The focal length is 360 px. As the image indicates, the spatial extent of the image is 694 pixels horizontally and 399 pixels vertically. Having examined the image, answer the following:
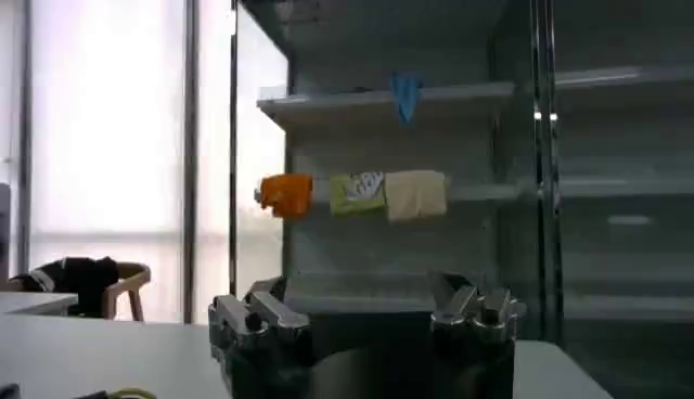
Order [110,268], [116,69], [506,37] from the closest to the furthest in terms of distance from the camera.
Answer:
[506,37]
[110,268]
[116,69]

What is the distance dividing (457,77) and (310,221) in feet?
2.95

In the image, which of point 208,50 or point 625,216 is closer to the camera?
point 625,216

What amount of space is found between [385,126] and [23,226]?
2.43 meters

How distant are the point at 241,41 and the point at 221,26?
963 mm

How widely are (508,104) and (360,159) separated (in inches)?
25.12

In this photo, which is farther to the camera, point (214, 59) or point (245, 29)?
point (214, 59)

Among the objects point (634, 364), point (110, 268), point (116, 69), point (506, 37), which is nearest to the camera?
point (634, 364)

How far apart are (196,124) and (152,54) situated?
1.797 feet

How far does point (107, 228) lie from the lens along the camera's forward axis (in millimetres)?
2171

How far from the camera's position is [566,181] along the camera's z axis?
40.83 inches

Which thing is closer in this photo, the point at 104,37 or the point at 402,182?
the point at 402,182

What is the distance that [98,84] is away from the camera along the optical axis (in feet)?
7.26

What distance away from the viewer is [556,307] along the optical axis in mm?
979

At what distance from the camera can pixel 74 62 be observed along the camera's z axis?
225.4 cm

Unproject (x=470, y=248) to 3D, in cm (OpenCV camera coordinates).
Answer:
(49.2, 17.6, 148.3)

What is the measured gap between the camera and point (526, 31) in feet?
3.41

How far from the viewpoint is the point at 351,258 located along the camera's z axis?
158.1 centimetres

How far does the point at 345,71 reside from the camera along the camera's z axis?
1.65m

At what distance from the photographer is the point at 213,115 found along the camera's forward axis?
6.620ft

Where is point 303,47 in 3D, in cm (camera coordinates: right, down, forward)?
(-21.6, -71.6, 161.3)

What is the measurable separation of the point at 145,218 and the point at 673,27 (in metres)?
2.49

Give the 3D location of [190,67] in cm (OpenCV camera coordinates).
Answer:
(-92.1, -79.2, 204.4)
